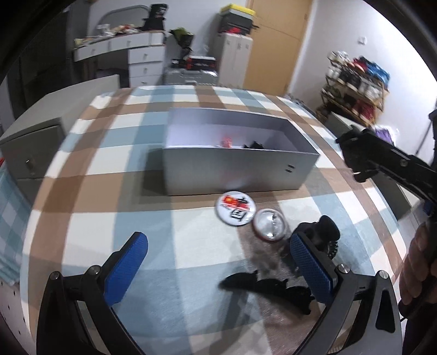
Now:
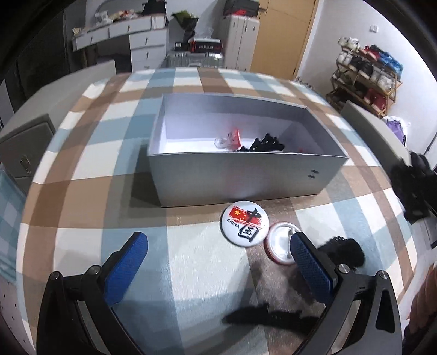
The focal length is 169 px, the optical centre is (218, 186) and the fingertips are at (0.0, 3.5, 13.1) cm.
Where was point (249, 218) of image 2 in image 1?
[239, 203]
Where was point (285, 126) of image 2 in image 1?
[269, 135]
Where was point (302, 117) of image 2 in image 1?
[284, 126]
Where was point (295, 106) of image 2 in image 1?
[278, 118]
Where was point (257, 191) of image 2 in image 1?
[245, 183]
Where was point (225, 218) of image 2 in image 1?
[219, 203]
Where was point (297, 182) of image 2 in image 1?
[277, 176]
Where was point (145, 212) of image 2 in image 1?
[154, 199]
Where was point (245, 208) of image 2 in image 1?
[236, 196]
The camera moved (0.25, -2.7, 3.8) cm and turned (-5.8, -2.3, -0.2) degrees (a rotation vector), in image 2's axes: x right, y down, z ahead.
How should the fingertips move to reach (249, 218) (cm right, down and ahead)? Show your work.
Same point in image 1: (239, 203)
Lens distortion: small
Without the rotation = (239, 203) rotated by (5.8, 2.3, 0.2) degrees = (246, 186)
Parallax in y = 186 − 218 = -32 px
Pixels from centre = 186 − 186 = 0 px
Depth = (focal length × move down − pixels from centre × move ahead) / parallax = (169 × (-2.7) − 0 × 3.8) / (-32) = (-456.3 − 0) / (-32) = -456.3 / (-32) = 14.3 cm
Right of the camera = (x − centre x) × depth / focal length = (249 − 218) × 14.3 / 169 = 2.6 cm
Down from the camera = (y − centre y) × depth / focal length = (218 − 186) × 14.3 / 169 = 2.7 cm
Offset = (right, down, depth) − fingertips = (2.6, 2.7, 14.3) − (0.0, 3.5, 13.1) = (2.6, -0.8, 1.2) cm
If I closed now, would that point be between the fingertips? maybe
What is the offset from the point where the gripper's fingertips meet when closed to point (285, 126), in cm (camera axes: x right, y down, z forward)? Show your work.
Same point in image 1: (269, 135)
Lens distortion: too large to triangulate
Estimated depth ≈ 20.5 cm
Right of the camera ≈ 9.1 cm
Down from the camera ≈ -8.2 cm
Offset = (right, down, depth) − fingertips = (9.1, -8.2, 20.5) − (0.0, 3.5, 13.1) = (9.1, -11.7, 7.4) cm
If I closed now, would that point be between the fingertips? no
